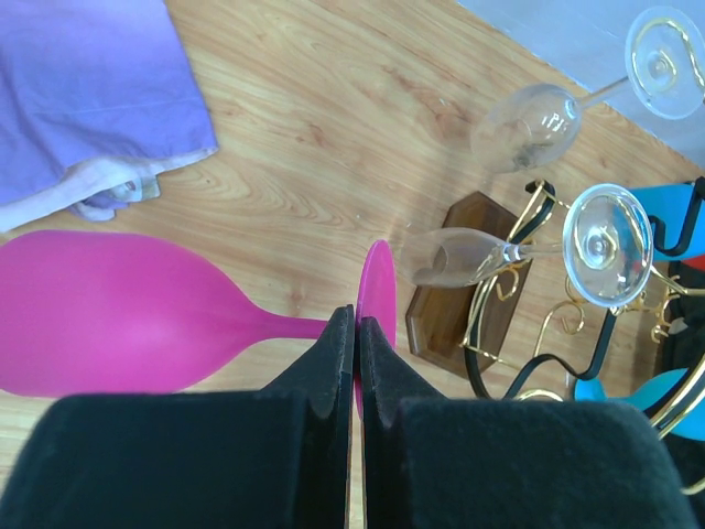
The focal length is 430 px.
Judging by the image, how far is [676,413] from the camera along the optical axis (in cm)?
27.0

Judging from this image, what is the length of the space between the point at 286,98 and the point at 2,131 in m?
0.25

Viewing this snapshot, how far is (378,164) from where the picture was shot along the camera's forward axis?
49.1 centimetres

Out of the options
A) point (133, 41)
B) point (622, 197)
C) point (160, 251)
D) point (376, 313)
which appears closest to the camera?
point (376, 313)

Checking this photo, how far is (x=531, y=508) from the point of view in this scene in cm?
2.9

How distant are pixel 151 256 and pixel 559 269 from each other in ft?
1.81

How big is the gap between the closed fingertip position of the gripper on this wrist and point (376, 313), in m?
0.01

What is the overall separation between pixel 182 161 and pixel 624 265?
14.46 inches

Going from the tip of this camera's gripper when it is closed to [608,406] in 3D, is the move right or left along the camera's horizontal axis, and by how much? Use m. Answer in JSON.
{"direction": "right", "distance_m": 0.021}

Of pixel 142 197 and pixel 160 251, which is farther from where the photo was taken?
pixel 142 197

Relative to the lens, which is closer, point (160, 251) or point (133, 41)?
point (160, 251)

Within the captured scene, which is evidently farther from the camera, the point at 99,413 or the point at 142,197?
the point at 142,197

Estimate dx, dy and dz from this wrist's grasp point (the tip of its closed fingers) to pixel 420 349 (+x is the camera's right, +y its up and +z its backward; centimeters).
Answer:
(7.1, -7.5, -34.5)

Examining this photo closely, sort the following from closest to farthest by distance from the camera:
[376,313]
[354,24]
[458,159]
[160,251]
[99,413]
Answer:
[99,413] < [376,313] < [160,251] < [354,24] < [458,159]

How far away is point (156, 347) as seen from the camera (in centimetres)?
16.5

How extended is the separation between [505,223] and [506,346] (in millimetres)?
159

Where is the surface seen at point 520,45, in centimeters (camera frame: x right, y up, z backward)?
(21.8, 30.2, -57.7)

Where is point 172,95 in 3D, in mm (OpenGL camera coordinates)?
(-168, 156, -383)

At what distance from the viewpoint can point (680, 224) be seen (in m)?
0.40

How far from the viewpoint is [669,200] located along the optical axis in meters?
0.42

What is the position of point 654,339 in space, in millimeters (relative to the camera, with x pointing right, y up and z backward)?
(456, -110, -655)

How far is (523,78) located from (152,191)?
0.49 metres

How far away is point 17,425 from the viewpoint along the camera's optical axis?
1.169ft

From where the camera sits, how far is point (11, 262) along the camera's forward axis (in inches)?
6.76

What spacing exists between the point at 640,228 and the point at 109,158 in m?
0.39

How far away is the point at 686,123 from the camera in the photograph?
63.3cm

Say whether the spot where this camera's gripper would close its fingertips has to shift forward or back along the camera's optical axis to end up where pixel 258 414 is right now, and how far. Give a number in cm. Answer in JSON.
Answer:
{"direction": "back", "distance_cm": 11.6}
